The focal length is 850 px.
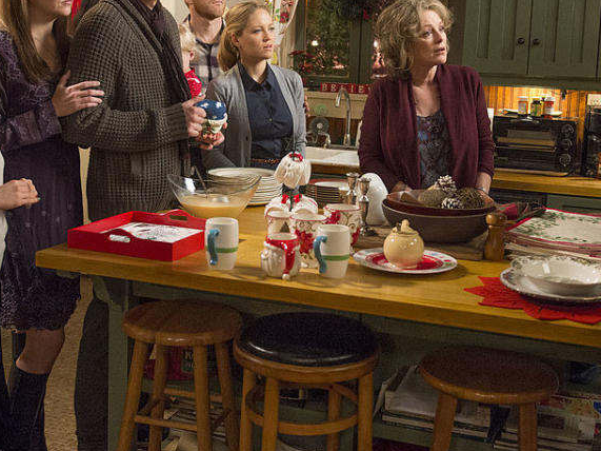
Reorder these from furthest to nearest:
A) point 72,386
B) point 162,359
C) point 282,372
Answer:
1. point 72,386
2. point 162,359
3. point 282,372

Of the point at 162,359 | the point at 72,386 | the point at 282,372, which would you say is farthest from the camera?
the point at 72,386

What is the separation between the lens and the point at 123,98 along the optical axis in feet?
9.00

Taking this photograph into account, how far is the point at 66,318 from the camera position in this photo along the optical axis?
273cm

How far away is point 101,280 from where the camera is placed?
2457 mm

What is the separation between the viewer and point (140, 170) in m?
2.78

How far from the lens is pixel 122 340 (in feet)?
8.32

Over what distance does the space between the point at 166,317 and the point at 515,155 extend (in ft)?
8.63

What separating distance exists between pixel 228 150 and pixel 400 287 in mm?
1594

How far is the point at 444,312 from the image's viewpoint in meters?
2.00

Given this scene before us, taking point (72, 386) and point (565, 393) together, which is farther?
point (72, 386)

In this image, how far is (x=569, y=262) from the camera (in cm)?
214

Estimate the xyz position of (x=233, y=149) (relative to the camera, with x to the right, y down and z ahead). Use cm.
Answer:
(-29, -32, 356)

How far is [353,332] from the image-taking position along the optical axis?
2.26 meters

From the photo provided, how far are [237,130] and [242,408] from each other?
157 cm

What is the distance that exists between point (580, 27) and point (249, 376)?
2.99 metres

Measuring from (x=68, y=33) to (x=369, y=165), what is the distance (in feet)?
4.35

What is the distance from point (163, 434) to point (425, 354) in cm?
97

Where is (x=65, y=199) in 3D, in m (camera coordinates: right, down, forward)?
(-0.76, -0.08, 2.72)

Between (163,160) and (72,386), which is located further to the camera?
(72,386)

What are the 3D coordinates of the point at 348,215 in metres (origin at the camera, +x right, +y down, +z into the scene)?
(0.14, -0.03, 2.49)

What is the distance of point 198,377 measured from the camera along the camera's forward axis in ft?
7.55
